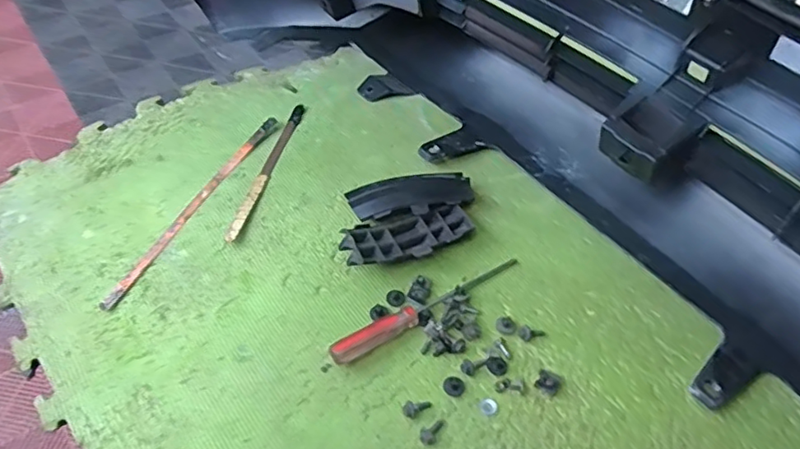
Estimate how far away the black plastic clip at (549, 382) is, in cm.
55.2
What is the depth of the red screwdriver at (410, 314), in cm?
60.0
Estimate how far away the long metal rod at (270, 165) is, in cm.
72.1
